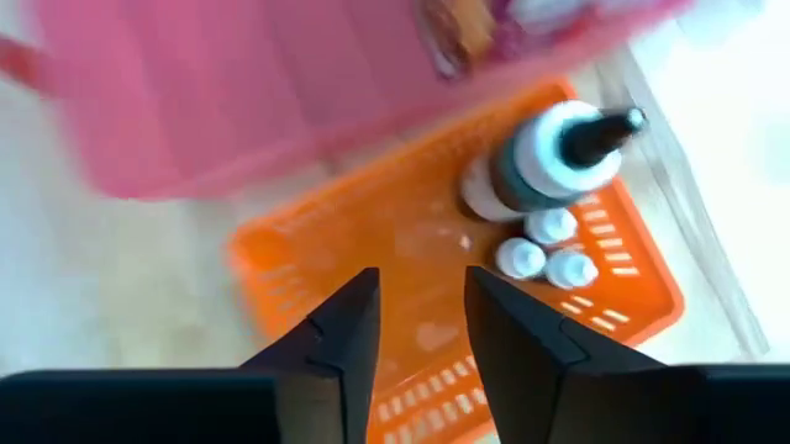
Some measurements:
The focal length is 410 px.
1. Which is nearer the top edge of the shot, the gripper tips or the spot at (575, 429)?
The gripper tips are closer to the top edge than the spot at (575, 429).
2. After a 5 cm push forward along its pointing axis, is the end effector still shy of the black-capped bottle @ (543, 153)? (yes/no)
No.
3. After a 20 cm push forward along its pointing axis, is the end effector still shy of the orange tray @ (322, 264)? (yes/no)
No.
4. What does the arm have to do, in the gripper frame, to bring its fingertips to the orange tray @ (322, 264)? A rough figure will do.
In gripper coordinates, the offset from the fingertips to the orange tray @ (322, 264) is 5 cm to the left, 4 cm down and 9 cm forward.
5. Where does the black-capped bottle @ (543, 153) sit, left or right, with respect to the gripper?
Right, I think.
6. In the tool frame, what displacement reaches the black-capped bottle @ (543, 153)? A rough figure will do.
Move 3 cm to the right, 3 cm up and 2 cm forward.
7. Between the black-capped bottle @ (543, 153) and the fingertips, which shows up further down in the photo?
The fingertips are further down in the photo.
